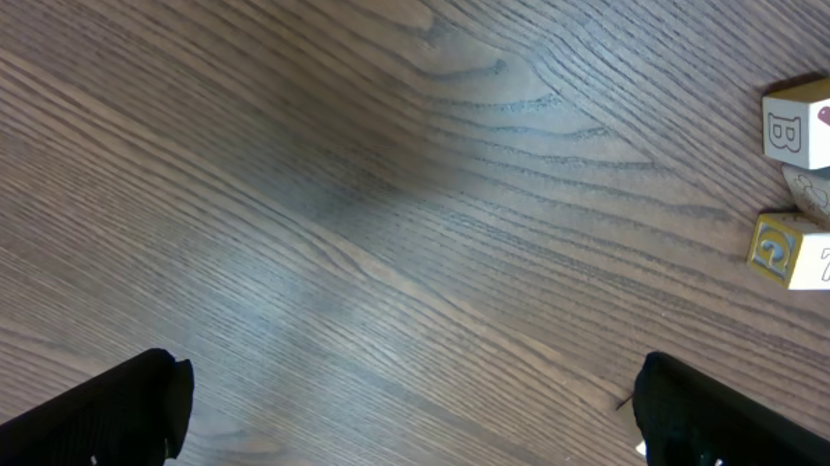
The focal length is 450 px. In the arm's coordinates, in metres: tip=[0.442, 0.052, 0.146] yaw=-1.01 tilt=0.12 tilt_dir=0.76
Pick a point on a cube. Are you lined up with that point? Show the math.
Cube: at (801, 110)
Spot straight below the gripper: (403, 184)
Offset right in the picture ≈ 0.171 m
Offset up in the picture ≈ 0.045 m
Picture right, in the arm's axes = (cos(yaw), sin(yaw)) = (cos(-1.01), sin(-1.01)) = (0.532, -0.847)
Picture up, in the arm's axes = (-sin(yaw), cos(yaw)) = (0.847, 0.532)
Move = offset right × picture right + offset up × picture up = 0.171 × (0.532, -0.847) + 0.045 × (0.847, 0.532) = (0.129, -0.121) m
New position = tip + move = (0.442, 0.052) + (0.129, -0.121) = (0.571, -0.069) m
Length of the move = √(0.129² + (-0.121)²) = 0.177 m
Lined up (within 0.02 m)? 0.177 ≥ 0.02, so no
